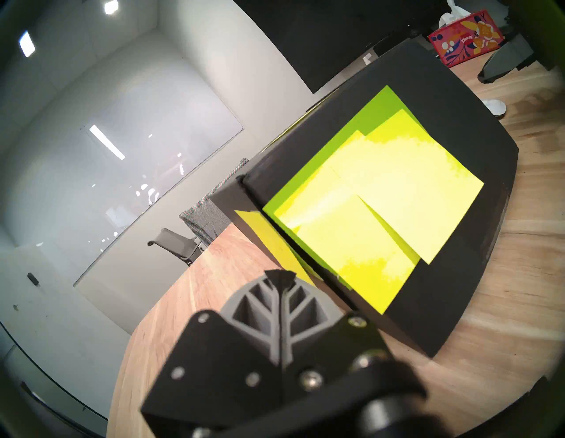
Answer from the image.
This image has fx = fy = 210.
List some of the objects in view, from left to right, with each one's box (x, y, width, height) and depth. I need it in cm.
whiteboard: [0, 32, 243, 252]; 210.5 cm
gray office chair: [147, 228, 55, 38]; 168.9 cm
gray office chair: [179, 158, 70, 89]; 100.6 cm
black box: [211, 41, 307, 316]; 11.0 cm
yellow sticky note: [235, 210, 79, 75]; 15.4 cm
black monitor: [235, 0, 214, 93]; 110.3 cm
green sticky note: [263, 86, 156, 140]; 13.8 cm
yellow sticky note: [275, 165, 144, 148]; 11.2 cm
yellow sticky note: [325, 110, 158, 154]; 11.9 cm

